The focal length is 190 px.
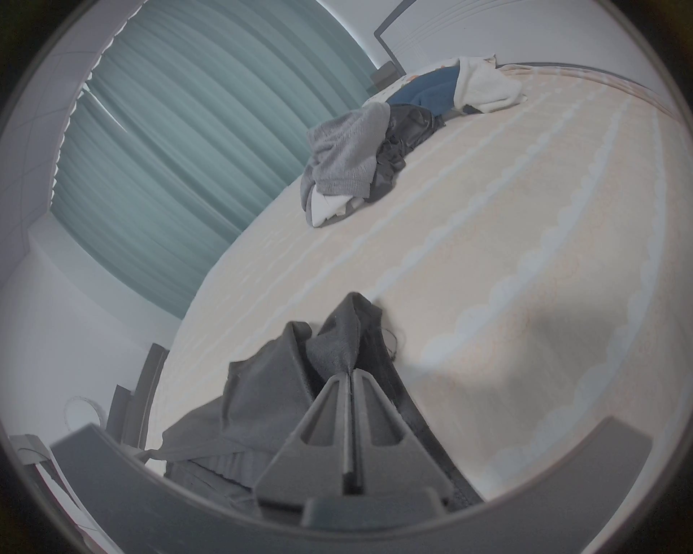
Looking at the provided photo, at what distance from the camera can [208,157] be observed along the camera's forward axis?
106.4 centimetres

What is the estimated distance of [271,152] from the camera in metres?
1.18

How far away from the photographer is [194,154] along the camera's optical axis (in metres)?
1.01

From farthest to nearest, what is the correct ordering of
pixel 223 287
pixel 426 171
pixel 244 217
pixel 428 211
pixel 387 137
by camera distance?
pixel 244 217 > pixel 223 287 > pixel 387 137 > pixel 426 171 > pixel 428 211

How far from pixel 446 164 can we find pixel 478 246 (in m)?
0.15

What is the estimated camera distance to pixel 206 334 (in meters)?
0.42

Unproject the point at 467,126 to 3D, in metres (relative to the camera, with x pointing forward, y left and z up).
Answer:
(0.230, -0.210, 0.259)

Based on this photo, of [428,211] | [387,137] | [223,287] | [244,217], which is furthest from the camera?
[244,217]

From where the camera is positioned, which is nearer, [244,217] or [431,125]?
[431,125]

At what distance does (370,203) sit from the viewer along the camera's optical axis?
26.3 cm

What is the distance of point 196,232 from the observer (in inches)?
54.75

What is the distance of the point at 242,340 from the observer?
269 millimetres

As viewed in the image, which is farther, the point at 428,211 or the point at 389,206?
the point at 389,206

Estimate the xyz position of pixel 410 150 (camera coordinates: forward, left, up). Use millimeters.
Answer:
(293, -118, 232)

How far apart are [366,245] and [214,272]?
120.0cm

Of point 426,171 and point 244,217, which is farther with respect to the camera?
point 244,217

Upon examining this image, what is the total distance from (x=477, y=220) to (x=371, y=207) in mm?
151

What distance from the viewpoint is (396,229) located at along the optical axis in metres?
0.19

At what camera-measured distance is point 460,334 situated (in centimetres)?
10.2

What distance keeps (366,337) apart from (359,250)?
0.12 meters

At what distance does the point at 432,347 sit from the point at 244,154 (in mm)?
1624

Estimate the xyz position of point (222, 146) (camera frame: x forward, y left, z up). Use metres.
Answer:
(1.052, 0.911, 0.963)

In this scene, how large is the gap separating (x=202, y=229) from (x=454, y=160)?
187.7 centimetres
